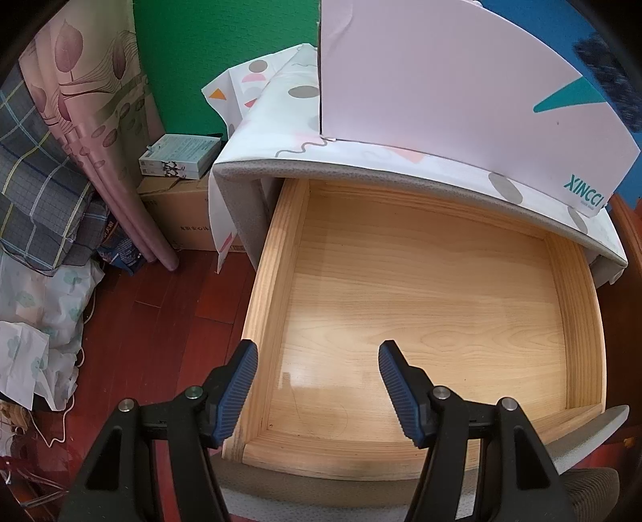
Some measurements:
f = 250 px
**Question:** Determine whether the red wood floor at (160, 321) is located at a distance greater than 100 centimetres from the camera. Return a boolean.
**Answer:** False

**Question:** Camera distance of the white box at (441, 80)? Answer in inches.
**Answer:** ~3.7 inches.

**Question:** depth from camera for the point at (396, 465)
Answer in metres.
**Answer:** ~0.119 metres.

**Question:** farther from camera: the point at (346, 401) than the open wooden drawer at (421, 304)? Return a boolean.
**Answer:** False

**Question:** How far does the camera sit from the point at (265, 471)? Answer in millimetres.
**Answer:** ~119 millimetres.

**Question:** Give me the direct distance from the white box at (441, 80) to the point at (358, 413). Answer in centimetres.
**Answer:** ~26.5 centimetres.

